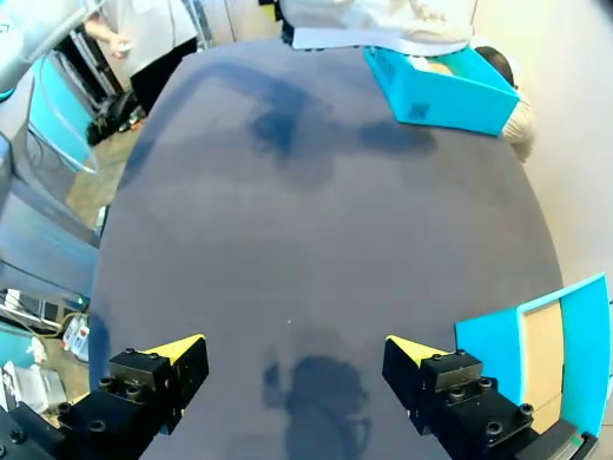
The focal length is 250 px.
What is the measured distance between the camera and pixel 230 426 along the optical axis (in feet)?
0.834

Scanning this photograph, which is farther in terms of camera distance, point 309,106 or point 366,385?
point 309,106

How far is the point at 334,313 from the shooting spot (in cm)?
32.2

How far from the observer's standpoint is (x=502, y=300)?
30.9cm

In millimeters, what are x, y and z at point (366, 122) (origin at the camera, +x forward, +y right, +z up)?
(478, 126, 228)

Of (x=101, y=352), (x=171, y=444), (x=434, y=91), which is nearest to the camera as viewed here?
(x=171, y=444)

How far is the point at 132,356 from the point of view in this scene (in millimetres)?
65

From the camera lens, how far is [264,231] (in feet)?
1.245

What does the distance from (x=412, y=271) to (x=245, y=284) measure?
245 mm

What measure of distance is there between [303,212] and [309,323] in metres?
0.169

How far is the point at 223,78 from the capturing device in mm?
604

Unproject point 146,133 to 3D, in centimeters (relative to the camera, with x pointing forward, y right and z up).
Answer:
(52.3, -41.5, 26.4)

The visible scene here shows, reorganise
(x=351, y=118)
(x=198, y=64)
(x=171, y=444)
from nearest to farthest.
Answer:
(x=171, y=444)
(x=351, y=118)
(x=198, y=64)

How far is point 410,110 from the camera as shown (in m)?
0.442

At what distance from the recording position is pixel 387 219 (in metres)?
0.379

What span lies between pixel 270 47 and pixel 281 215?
0.679m

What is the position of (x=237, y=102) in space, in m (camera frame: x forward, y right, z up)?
(0.536, -0.164, 0.317)

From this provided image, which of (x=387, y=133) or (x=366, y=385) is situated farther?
(x=387, y=133)

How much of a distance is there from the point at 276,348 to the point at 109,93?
2.928 m

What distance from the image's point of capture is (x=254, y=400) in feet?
0.894

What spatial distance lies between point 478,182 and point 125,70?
9.908 feet

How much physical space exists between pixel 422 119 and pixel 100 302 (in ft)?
2.466

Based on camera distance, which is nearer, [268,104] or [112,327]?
[112,327]
